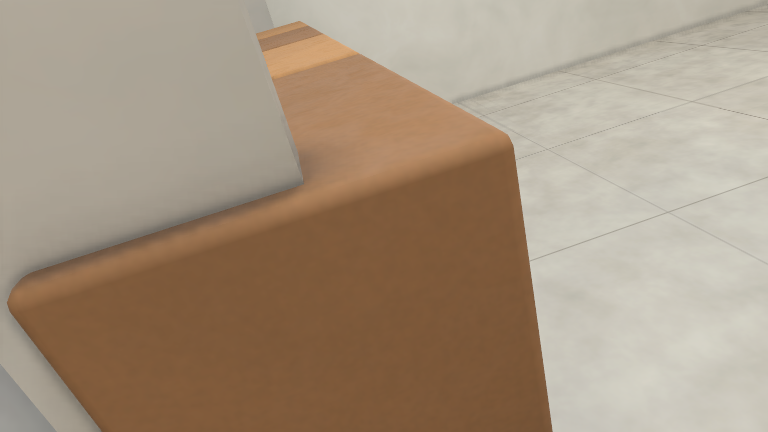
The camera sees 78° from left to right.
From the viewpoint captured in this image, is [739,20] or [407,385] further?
[739,20]

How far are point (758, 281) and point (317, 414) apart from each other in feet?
3.418

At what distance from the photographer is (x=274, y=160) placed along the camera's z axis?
23.8cm

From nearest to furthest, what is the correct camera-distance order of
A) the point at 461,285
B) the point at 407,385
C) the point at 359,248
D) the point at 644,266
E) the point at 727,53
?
the point at 359,248, the point at 461,285, the point at 407,385, the point at 644,266, the point at 727,53

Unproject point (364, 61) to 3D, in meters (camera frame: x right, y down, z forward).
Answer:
(-0.023, -0.179, 0.552)

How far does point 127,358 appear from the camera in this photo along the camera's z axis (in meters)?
0.242

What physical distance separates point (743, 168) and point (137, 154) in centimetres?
158.2

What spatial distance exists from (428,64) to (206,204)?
7.956 feet

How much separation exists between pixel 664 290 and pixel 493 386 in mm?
869

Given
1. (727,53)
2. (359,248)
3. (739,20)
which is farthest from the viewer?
(739,20)

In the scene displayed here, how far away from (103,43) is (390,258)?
163 mm

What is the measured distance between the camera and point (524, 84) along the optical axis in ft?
8.560

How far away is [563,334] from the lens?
38.02 inches

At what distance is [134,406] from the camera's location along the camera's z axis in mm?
254

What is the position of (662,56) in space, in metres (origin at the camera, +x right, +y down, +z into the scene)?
(1.418, -0.812, 2.425)

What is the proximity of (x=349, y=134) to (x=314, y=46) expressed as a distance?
604 millimetres

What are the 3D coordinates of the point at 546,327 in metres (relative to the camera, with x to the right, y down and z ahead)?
(0.339, 0.233, 0.994)

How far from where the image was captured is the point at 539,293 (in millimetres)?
1092

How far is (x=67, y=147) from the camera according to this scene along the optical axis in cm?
21.5

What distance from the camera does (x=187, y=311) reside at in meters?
0.238

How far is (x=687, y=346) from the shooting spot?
0.866m

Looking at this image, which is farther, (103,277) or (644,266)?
(644,266)

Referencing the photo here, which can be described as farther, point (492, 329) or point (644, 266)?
point (644, 266)
